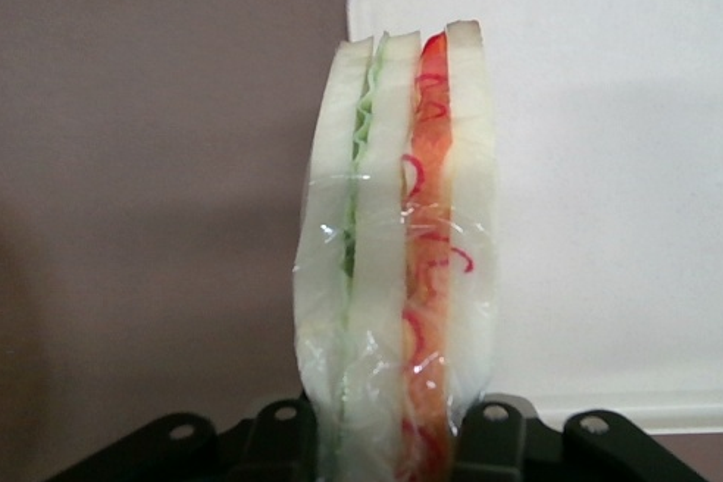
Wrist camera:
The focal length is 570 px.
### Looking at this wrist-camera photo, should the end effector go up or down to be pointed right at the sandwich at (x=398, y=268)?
up

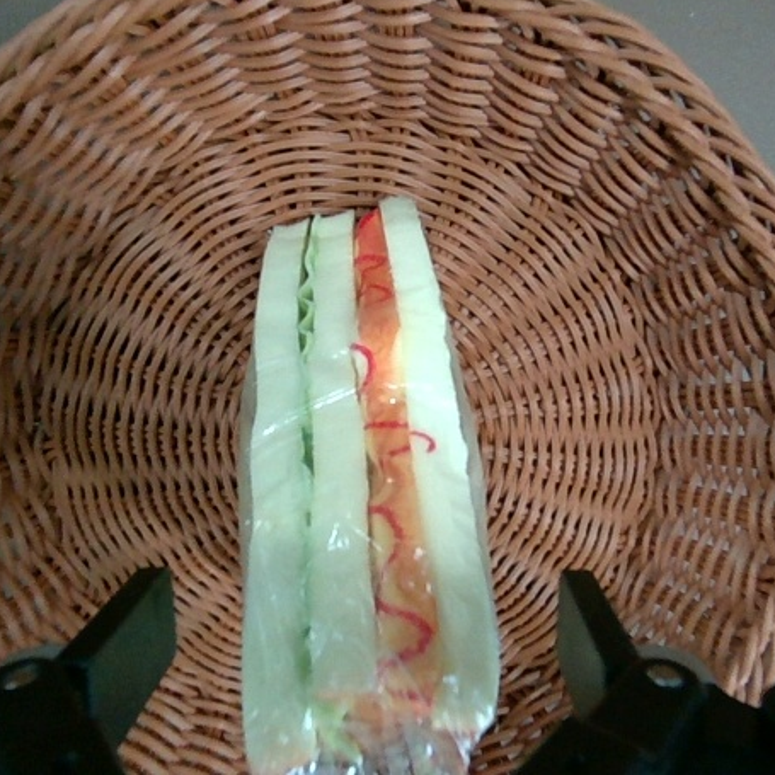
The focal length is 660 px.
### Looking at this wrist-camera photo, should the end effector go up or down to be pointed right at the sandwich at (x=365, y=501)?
up

